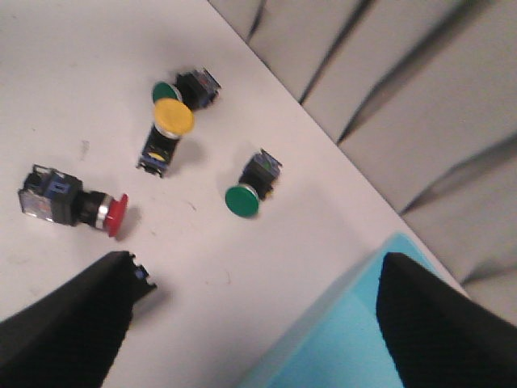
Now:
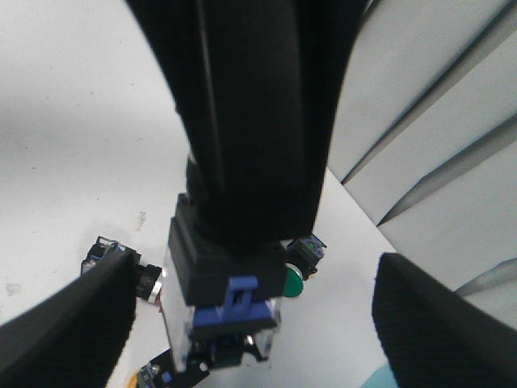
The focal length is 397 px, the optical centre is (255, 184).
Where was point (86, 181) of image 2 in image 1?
[19, 113]
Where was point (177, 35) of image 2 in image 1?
moved
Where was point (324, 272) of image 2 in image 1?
[282, 191]
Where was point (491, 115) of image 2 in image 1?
[439, 11]
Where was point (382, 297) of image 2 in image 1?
on the gripper
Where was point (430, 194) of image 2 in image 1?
[384, 104]
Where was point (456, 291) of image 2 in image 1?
[412, 199]
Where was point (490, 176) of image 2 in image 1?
[440, 78]
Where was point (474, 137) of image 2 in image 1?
[423, 37]
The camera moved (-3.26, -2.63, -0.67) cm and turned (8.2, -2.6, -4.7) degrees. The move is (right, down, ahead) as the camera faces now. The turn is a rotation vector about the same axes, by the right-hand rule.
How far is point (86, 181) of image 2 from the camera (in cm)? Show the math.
In image 1: (19, 113)
Lens distortion: small
With the camera's turn undone = (19, 113) rotated by (-8.2, 2.6, 4.7) degrees = (51, 154)
Shift in x = 51 - 86 = -35 px
Pixels from centre = 51 - 255 = -204 px
Depth = (focal length * move right - pixels from centre * move ahead) / shift = (397 * (-3.26) - (-204) * (-0.67)) / (-35) = (-1294.22 - 136.68) / (-35) = -1430.9 / (-35) = 40.9 cm
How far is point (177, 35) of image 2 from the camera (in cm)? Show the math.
In image 1: it moved, so can't triangulate
Depth ~ 6.7 cm
